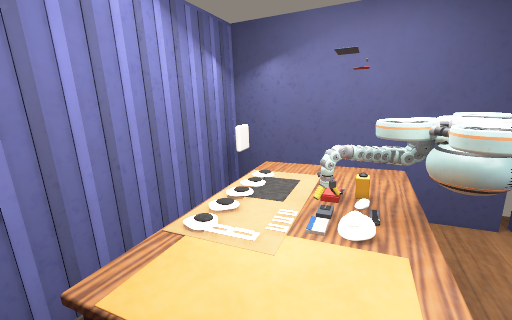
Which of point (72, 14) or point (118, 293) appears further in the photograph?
point (72, 14)

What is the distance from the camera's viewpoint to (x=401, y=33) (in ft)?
8.01

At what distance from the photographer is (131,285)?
888 millimetres

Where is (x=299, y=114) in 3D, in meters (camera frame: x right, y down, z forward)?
(0.525, -0.549, 3.023)

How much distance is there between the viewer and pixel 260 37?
299.7 centimetres

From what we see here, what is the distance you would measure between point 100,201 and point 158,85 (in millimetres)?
1026

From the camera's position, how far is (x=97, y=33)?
5.319 ft

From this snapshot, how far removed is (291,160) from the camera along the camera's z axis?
10.501 feet

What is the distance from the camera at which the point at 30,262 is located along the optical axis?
1357 millimetres

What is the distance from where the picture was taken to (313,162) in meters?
3.09

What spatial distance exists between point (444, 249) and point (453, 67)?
1.68 metres

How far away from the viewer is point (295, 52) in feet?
9.44

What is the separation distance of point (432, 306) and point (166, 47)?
2.39 metres

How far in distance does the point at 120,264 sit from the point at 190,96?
1.83 m

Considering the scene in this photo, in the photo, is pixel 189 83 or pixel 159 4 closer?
pixel 159 4

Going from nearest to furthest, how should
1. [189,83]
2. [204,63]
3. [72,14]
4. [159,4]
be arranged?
[72,14] < [159,4] < [189,83] < [204,63]

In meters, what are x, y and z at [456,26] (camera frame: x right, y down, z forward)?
(1.813, -1.207, 2.266)

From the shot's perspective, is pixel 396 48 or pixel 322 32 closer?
pixel 396 48

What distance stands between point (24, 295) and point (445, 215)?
11.495 feet

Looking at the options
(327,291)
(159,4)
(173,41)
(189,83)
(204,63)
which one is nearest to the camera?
(327,291)

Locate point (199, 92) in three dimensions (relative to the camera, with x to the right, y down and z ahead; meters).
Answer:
(-0.593, -0.708, 2.630)

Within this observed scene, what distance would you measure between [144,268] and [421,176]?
2768mm

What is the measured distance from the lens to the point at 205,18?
8.677 feet
